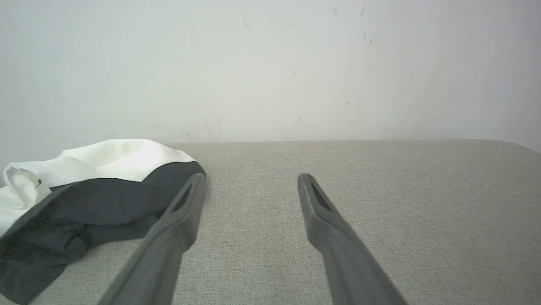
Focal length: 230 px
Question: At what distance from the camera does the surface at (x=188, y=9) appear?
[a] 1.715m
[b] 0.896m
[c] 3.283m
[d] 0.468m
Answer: [d] 0.468m

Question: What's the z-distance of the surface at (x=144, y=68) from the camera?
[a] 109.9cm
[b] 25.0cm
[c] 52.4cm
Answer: [c] 52.4cm

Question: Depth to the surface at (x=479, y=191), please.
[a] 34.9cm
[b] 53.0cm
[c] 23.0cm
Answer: [a] 34.9cm

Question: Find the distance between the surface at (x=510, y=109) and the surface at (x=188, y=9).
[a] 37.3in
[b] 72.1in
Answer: [a] 37.3in

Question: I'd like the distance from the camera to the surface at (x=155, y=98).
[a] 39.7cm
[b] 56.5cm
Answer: [b] 56.5cm

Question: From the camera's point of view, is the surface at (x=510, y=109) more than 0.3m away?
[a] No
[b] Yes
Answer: [b] Yes

